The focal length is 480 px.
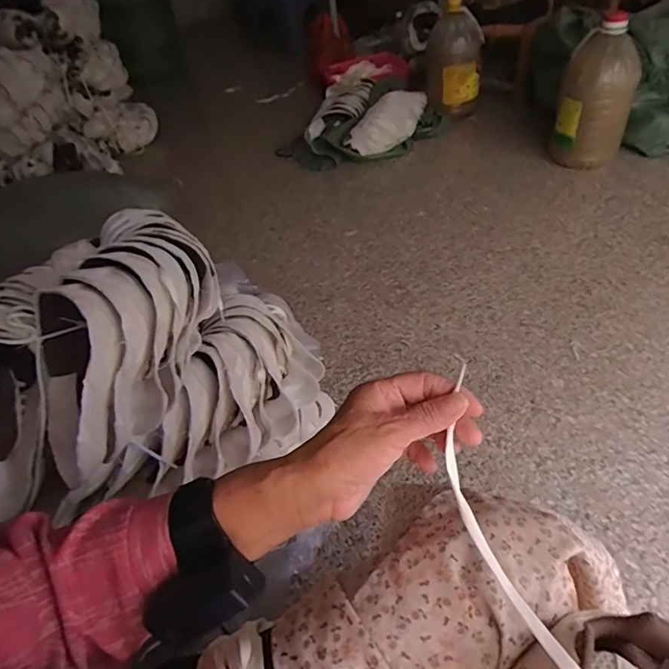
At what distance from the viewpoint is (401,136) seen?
1605mm

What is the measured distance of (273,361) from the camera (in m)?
0.714

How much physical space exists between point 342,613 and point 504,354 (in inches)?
30.44

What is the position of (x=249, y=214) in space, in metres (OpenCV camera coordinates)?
(-0.235, -0.332, 1.325)

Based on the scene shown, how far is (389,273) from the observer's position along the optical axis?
1207mm

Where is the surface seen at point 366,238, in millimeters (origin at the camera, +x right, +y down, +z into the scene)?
(89, -268, 1322)

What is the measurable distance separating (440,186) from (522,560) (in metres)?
1.271

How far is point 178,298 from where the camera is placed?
0.537 m

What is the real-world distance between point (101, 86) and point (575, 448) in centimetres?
145.3

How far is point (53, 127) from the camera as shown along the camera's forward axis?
1217 mm

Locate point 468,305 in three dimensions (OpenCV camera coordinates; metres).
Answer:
(0.314, -0.068, 1.111)

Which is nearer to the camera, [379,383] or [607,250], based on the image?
[379,383]

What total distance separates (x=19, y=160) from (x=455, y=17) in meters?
1.363

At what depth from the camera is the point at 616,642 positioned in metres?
0.312

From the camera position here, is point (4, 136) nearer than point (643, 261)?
No

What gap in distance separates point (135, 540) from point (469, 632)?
8.67 inches

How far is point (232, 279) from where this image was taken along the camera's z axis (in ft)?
3.330

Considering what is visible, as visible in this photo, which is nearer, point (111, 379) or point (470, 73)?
point (111, 379)

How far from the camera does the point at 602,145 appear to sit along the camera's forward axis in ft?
4.591

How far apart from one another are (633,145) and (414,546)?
5.252 ft

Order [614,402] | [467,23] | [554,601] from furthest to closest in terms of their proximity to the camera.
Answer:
[467,23], [614,402], [554,601]

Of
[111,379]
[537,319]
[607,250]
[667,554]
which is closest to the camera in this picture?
[111,379]

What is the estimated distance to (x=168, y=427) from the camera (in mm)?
560
